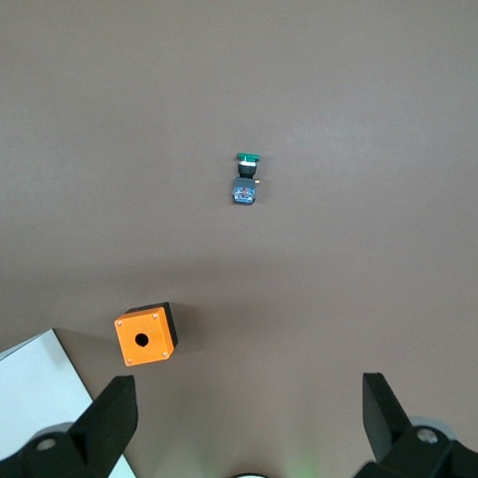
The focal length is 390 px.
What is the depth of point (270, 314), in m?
0.67
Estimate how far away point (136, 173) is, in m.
0.64
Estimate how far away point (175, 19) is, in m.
0.60
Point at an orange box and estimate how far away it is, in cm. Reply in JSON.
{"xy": [145, 329], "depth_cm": 60.7}
